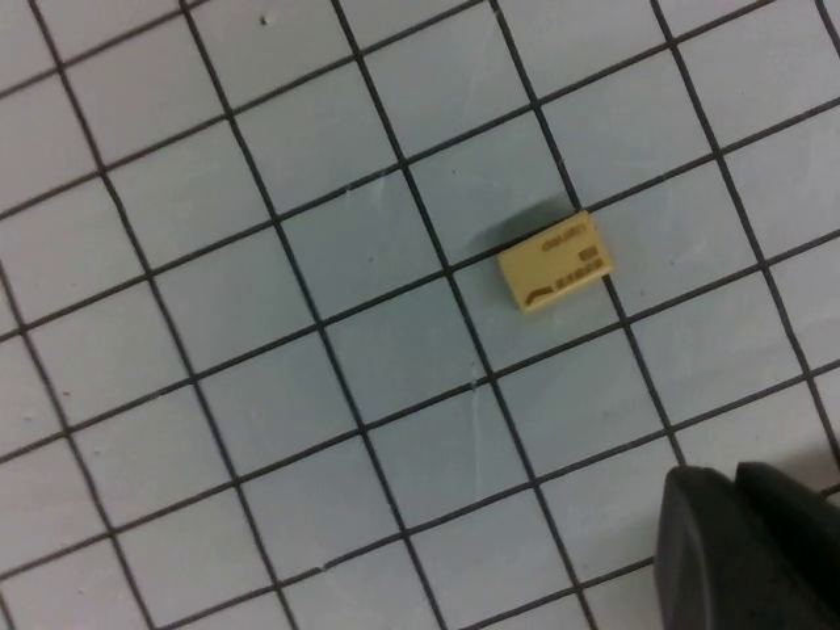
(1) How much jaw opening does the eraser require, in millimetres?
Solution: 22 mm.
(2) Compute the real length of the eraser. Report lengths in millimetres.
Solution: 34 mm.
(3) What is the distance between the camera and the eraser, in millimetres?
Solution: 268 mm.
